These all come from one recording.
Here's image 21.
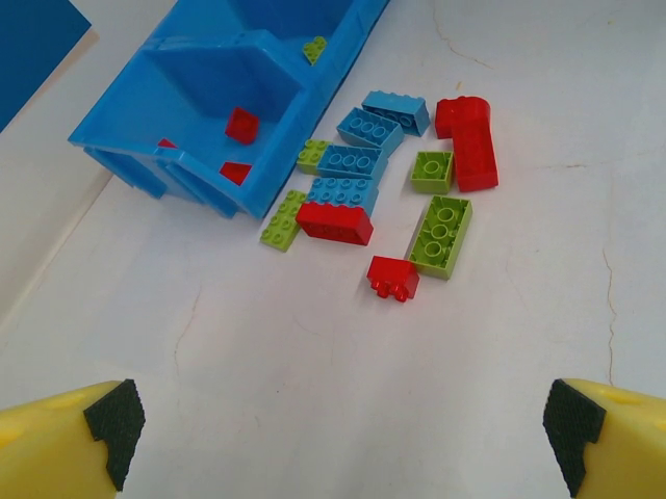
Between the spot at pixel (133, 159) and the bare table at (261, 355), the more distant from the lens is the spot at pixel (133, 159).
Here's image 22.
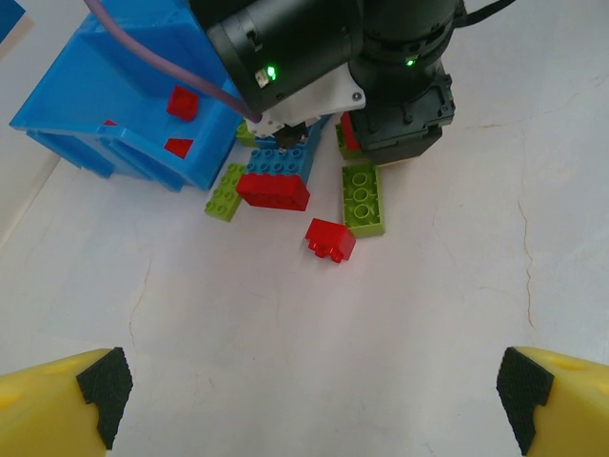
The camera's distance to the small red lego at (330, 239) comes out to 30.0 cm.
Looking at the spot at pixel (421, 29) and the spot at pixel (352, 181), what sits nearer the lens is the spot at pixel (421, 29).
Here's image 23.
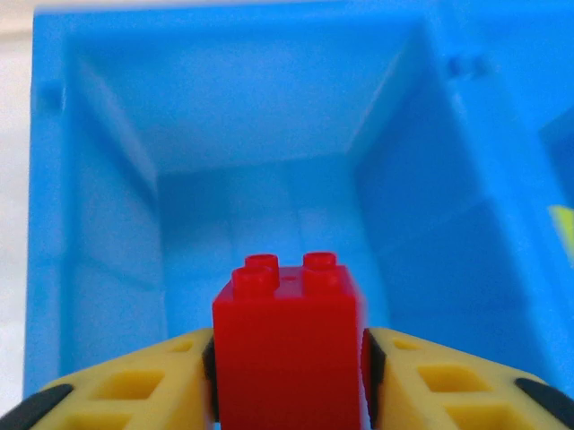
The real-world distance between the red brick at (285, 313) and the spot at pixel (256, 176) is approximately 16.3 cm.
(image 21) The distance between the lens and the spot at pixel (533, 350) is 27.5 cm.
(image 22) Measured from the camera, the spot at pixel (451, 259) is 28.9 cm away.
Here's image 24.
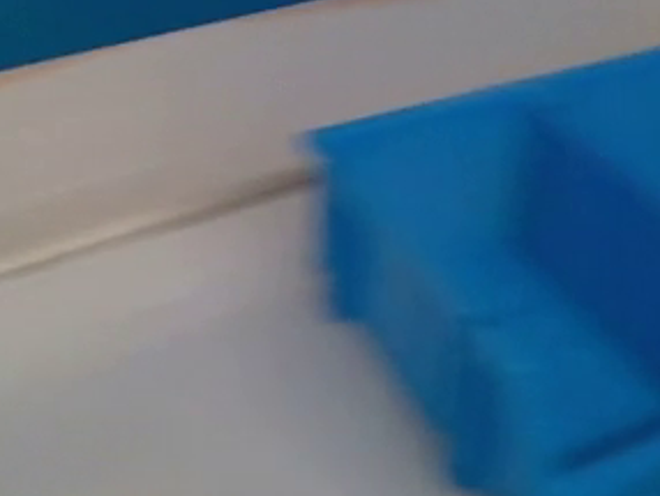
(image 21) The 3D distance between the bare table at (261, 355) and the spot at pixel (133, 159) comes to 26.1 cm.
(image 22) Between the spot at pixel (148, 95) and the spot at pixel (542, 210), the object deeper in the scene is the spot at pixel (148, 95).
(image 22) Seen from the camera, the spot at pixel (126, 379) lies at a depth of 9.4 cm.
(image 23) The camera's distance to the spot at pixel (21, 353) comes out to 18.3 cm.
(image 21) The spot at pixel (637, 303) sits 26.5 cm from the camera.
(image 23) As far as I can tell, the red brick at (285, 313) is 6.7 cm from the camera.
